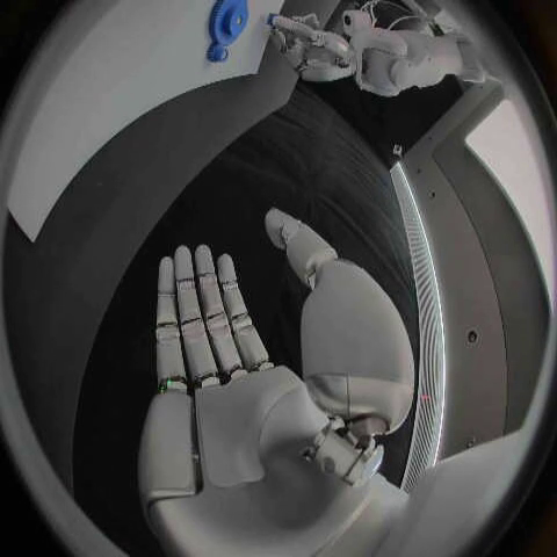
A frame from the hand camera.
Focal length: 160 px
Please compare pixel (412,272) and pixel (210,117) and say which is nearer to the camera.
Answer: pixel (210,117)
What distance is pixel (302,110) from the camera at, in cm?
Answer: Around 124.0 cm.
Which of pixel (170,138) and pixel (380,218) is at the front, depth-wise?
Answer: The nearer one is pixel (170,138).
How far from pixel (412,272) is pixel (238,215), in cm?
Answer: That's roughly 164.5 cm.
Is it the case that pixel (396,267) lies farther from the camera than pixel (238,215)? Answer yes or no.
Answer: Yes.
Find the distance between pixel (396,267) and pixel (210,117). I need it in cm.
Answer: Around 136.5 cm.
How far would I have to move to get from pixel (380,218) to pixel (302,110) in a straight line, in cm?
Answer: Roughly 115.1 cm.
